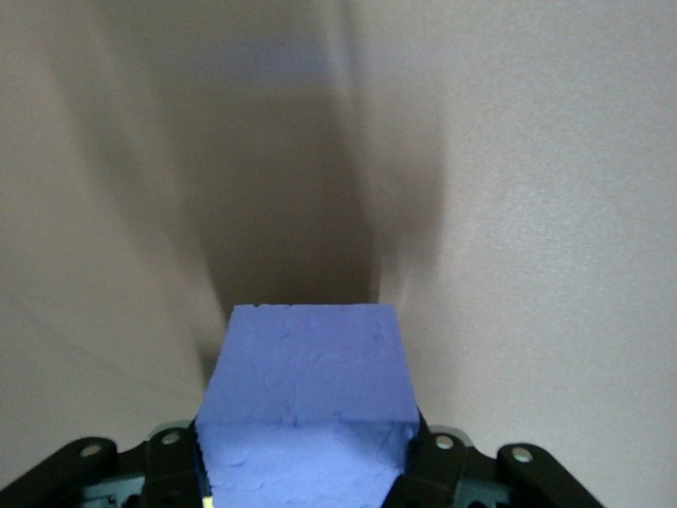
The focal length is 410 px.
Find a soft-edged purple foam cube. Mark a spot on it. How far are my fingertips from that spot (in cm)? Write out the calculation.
Where the fingertips would meet: at (316, 413), depth ~ 16.4 cm
Soft-edged purple foam cube: at (307, 422), depth ~ 10.8 cm
Forward = object depth - fingertip depth = 10.8 - 16.4 = -5.6 cm
Right of the fingertips ~ 0.1 cm
Down from the fingertips ~ -1.9 cm
Total distance = sqrt(forward**2 + right**2 + down**2) = sqrt((-5.6)**2 + 0.1**2 + (-1.9)**2) = 5.9 cm
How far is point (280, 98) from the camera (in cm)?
15.0
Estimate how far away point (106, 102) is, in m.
0.16
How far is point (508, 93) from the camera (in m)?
0.14
